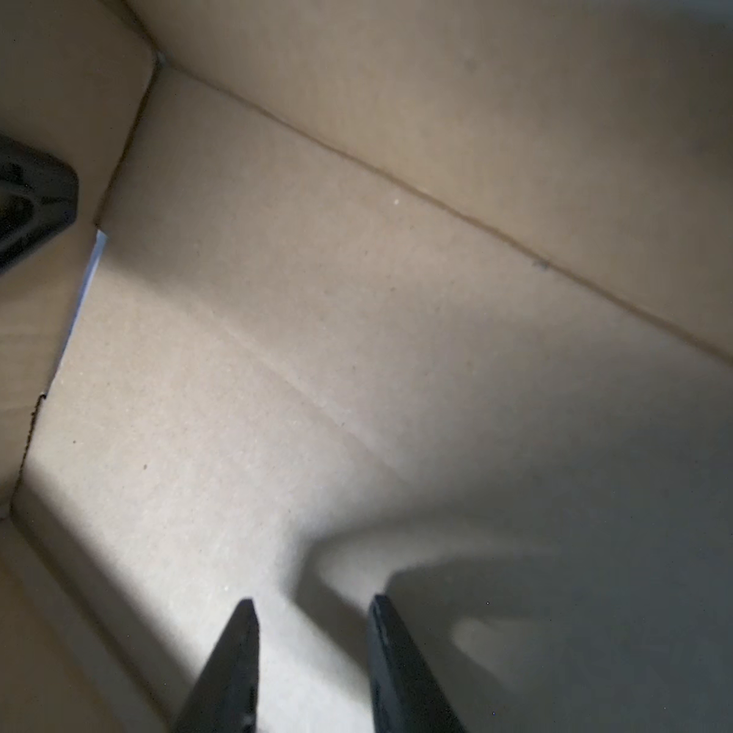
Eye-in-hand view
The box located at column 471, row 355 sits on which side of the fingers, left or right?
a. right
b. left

a

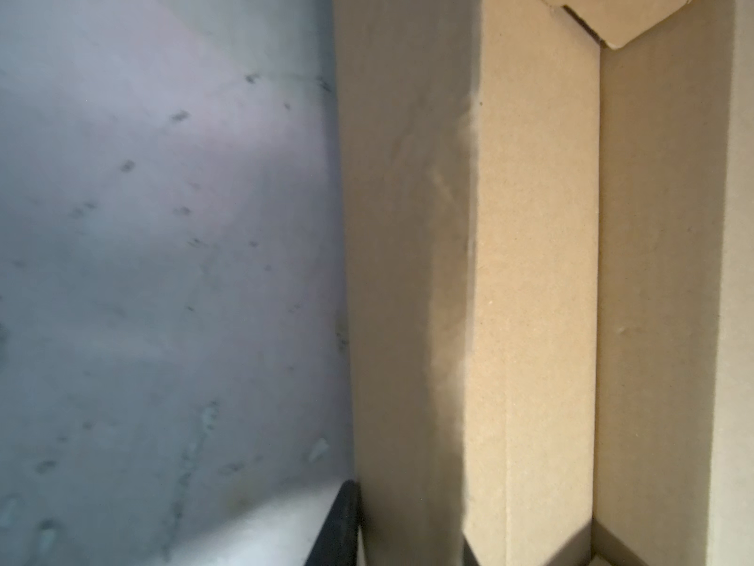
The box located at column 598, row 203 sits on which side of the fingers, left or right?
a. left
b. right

b

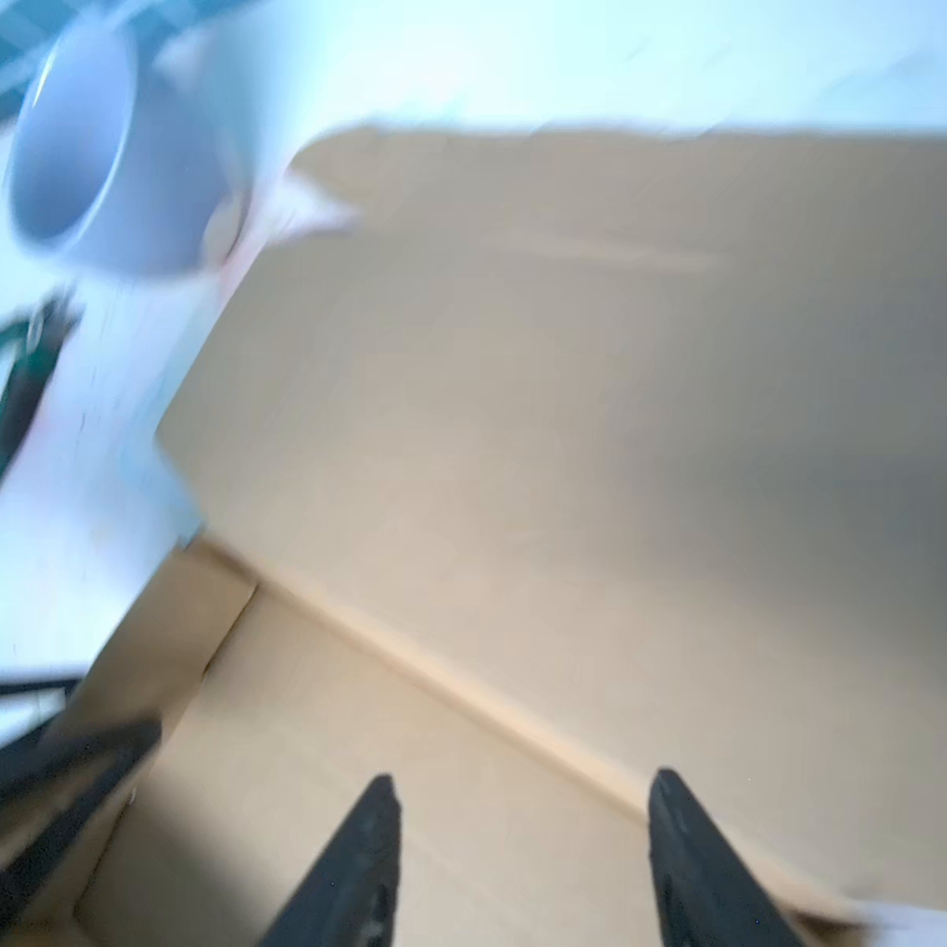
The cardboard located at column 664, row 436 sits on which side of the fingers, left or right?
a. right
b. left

a

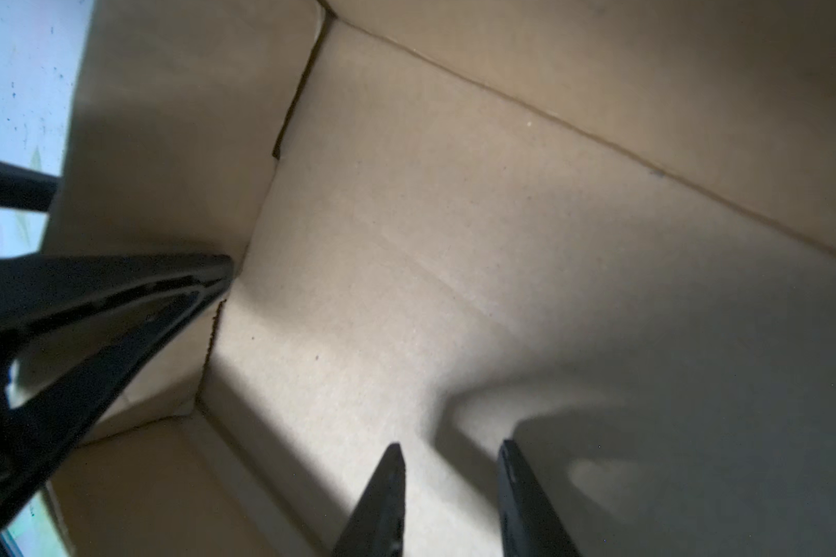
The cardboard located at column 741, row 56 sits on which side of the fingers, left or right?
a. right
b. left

a

